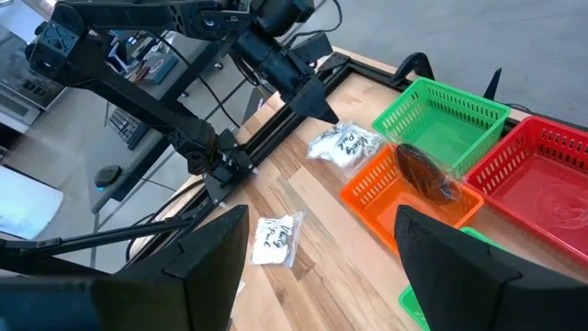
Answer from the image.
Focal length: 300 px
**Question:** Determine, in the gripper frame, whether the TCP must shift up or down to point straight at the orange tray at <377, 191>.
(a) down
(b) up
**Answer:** (a)

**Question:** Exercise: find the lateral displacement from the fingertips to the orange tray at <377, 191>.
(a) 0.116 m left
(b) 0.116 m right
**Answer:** (b)

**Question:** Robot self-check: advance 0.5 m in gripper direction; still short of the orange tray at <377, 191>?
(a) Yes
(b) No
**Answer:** (b)

